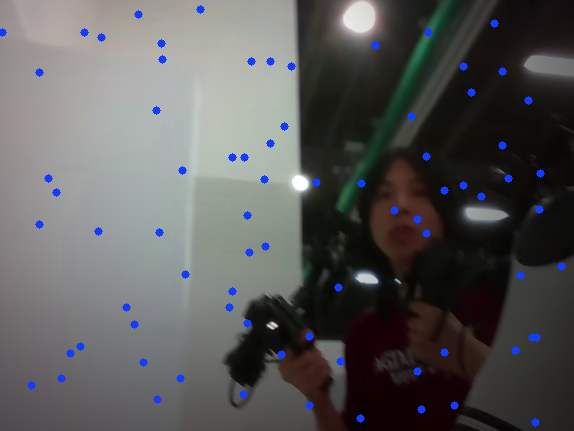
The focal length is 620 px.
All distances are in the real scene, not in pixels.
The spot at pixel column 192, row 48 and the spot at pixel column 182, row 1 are 201mm apart.
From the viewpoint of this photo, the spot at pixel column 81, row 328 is 779mm away.
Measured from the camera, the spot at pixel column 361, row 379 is 1185mm away.
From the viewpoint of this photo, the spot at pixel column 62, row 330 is 773mm away.
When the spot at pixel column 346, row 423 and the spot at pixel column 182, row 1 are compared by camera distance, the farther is the spot at pixel column 182, row 1.
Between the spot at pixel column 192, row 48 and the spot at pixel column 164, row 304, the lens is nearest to the spot at pixel column 164, row 304.
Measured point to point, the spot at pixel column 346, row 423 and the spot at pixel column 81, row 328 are 623mm apart.
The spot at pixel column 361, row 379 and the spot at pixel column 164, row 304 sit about 518mm from each other.
